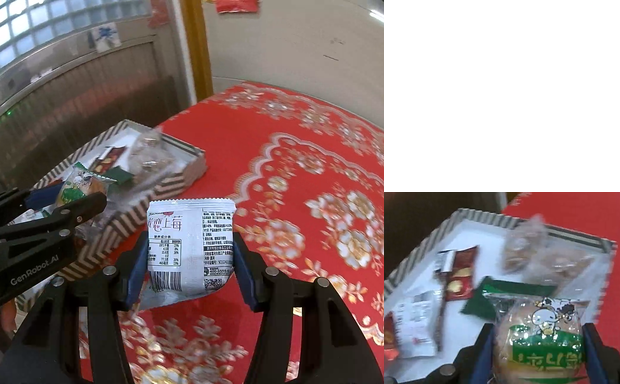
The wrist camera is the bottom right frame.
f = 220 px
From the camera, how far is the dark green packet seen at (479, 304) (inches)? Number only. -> 8.7
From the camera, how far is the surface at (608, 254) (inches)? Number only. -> 8.9
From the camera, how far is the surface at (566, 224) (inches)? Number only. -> 12.0
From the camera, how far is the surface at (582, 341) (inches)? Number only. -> 4.1
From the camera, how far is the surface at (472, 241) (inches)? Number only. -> 12.0
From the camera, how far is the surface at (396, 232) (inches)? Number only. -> 15.1
